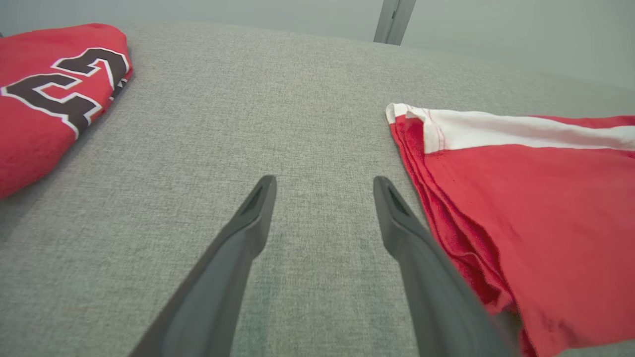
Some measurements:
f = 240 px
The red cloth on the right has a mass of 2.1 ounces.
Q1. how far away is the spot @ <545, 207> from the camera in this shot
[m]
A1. 0.151

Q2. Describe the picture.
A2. Two dark gripper fingers point over a grey fabric-like surface, with a red item bearing dark, white-edged lettering on the left and folded red and white cloth on the right.

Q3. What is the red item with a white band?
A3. It is a folded piece of red fabric with a white strip along its top edge.

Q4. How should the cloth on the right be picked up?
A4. Pinch a folded edge gently between the fingers and lift slowly so it doesn't unfold or snag.

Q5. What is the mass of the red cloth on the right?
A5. Its mass is 2.1 ounces.

